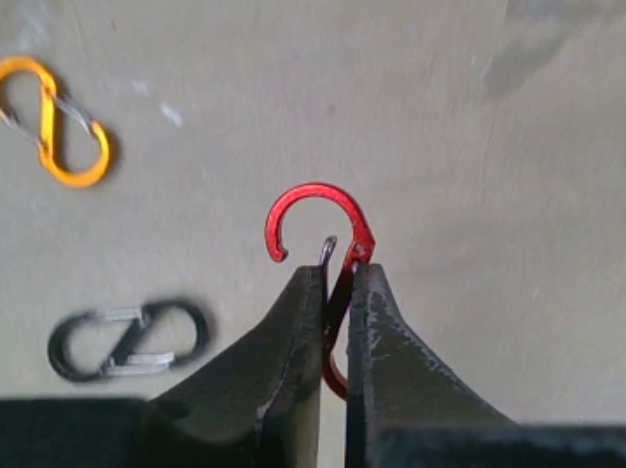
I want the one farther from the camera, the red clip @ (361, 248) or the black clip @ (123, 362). The black clip
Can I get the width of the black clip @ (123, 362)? 0.8 inches
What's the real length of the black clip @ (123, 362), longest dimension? 2.1 inches
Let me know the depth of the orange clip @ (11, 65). 9.0 inches
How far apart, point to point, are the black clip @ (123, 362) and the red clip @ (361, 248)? 4.6 inches
